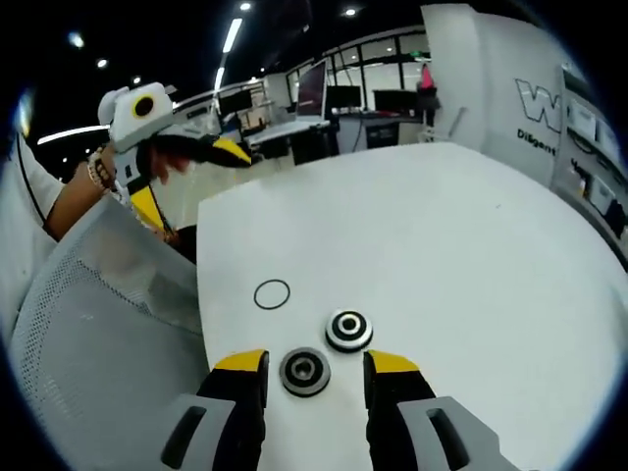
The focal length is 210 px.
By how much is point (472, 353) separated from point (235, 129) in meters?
4.07

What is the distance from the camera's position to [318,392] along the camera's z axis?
144 mm

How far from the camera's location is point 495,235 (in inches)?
10.29

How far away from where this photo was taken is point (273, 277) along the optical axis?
25.6cm

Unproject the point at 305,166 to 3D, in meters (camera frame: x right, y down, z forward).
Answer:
(-0.033, -0.248, 0.582)

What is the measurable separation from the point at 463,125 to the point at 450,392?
1.85 meters

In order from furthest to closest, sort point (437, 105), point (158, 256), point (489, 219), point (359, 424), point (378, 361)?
point (437, 105) > point (489, 219) > point (158, 256) > point (359, 424) > point (378, 361)

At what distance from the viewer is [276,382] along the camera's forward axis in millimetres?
155

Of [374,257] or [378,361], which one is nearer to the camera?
[378,361]

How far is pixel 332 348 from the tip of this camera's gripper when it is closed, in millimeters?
60

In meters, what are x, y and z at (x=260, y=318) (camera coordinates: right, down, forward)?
(-0.061, 0.074, 0.210)

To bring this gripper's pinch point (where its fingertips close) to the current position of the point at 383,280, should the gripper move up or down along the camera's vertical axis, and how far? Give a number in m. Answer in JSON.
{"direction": "up", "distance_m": 0.026}

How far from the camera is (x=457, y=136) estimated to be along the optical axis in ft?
4.04

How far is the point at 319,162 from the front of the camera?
23.53 inches

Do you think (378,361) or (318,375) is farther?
(318,375)

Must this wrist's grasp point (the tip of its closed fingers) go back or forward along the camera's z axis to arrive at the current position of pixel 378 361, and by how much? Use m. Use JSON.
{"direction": "back", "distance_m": 0.041}

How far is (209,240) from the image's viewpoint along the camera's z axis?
340 mm

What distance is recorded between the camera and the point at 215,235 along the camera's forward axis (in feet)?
1.14

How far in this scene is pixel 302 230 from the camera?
12.85 inches

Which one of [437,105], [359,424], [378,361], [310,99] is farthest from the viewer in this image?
[437,105]

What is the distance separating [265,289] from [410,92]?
10.570ft

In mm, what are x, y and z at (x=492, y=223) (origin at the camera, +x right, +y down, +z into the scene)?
(336, -51, 289)

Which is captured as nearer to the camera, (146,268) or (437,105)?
(146,268)

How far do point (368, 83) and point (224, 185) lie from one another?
318.0 centimetres

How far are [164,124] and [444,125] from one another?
2.51m

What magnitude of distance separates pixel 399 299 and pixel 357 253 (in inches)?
3.45

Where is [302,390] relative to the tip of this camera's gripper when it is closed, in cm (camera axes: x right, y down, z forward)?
(-1.5, 4.8, 1.0)
